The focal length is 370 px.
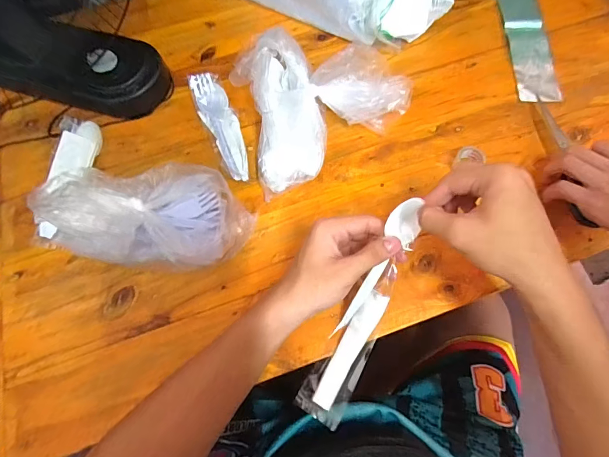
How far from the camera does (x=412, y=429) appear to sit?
452mm

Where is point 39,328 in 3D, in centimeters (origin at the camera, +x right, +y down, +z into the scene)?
(-28.1, 10.7, 42.4)

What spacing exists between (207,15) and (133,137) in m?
0.224

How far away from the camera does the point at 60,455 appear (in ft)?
1.220

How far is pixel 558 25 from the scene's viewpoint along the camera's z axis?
495 mm

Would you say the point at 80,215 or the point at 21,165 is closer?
the point at 80,215

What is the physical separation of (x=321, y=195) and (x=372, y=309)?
0.151 metres

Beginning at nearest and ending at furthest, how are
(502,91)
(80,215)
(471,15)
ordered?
1. (80,215)
2. (502,91)
3. (471,15)

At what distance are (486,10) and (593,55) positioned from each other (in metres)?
0.160

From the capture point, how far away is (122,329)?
41.0 centimetres

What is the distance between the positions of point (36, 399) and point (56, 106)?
0.357 metres

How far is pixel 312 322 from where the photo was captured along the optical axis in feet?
1.285

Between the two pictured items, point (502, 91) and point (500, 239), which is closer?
point (500, 239)

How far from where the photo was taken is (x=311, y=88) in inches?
17.53

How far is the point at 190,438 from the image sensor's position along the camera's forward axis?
32.0cm

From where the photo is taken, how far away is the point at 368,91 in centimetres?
43.5

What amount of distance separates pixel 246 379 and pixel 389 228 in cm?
18.9

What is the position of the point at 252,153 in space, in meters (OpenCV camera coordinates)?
(-0.063, -0.095, 0.471)

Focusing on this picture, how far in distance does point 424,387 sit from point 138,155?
0.496m

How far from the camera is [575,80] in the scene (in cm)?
46.7

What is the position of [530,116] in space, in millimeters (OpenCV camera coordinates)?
(289, -143, 447)

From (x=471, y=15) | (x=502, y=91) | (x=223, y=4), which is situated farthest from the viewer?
(x=223, y=4)

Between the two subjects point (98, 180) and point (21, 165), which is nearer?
point (98, 180)
